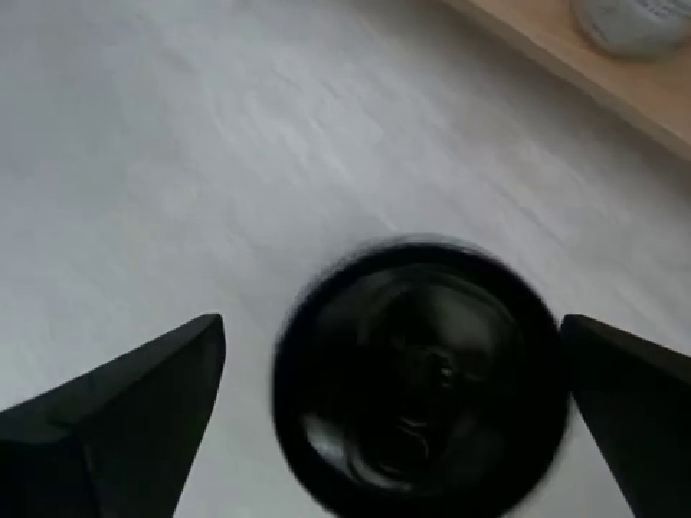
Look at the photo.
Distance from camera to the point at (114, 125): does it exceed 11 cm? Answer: yes
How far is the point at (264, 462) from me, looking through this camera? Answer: approximately 24.4 cm
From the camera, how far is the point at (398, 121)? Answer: approximately 23.4 cm
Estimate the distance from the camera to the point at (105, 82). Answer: approximately 23.6 cm
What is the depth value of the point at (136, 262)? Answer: approximately 24.0 cm
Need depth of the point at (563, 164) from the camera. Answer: approximately 23.3 cm
